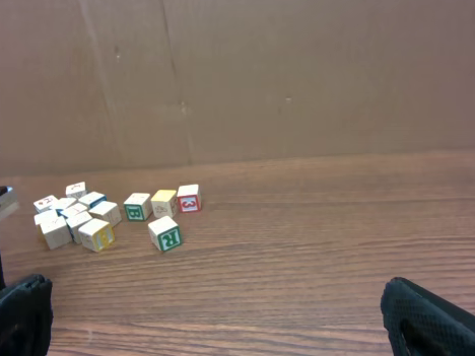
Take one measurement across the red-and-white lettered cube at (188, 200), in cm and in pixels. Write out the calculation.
Real size ≈ 3.9 cm
Endpoints: (187, 185), (190, 211)
Size in pixels = √((190 − 187)² + (211 − 185)²) = 26 px
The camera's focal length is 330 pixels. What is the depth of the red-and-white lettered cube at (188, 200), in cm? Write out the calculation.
Distance = focal length × real size ÷ size in pixels = 330 × 3.9 ÷ 26 = 49.5 cm
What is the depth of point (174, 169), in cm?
64.1
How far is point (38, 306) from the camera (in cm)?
8.4
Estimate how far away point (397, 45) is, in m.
0.519
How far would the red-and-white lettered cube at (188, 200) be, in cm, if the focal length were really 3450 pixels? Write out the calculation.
Distance = focal length × real size ÷ size in pixels = 3450 × 3.9 ÷ 26 = 517.5 cm
